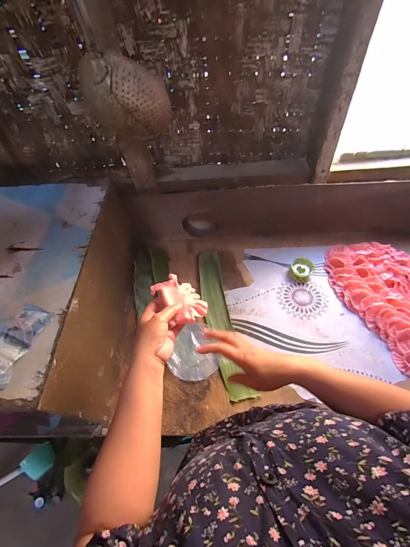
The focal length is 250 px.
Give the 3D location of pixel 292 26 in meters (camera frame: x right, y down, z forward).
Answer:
(0.194, -0.545, 0.558)

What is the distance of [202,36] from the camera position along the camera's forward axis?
1.901 feet

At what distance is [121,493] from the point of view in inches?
10.92

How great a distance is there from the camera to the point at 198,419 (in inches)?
21.14

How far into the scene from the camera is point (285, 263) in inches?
29.76

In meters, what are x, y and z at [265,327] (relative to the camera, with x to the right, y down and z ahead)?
(0.156, 0.138, 0.649)

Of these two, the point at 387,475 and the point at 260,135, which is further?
the point at 260,135

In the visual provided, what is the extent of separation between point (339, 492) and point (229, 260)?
1.991 feet

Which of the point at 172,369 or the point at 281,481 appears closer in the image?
the point at 281,481

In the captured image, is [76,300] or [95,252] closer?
[76,300]

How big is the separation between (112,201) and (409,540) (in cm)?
70.0

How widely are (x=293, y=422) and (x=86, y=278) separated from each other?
16.86 inches

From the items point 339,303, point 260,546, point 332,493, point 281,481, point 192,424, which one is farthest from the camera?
point 339,303

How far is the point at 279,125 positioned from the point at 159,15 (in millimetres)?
387

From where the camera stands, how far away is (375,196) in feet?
2.553

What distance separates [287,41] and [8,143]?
2.700 ft

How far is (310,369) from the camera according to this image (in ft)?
1.169

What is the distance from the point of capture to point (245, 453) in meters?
0.273

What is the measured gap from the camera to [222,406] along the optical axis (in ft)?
1.800

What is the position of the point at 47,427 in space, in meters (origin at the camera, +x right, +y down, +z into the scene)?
(-0.339, 0.332, 0.543)

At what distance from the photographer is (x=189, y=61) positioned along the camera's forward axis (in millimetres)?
617

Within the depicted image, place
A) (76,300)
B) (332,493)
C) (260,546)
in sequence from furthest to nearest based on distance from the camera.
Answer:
(76,300)
(332,493)
(260,546)

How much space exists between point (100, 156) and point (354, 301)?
863 mm
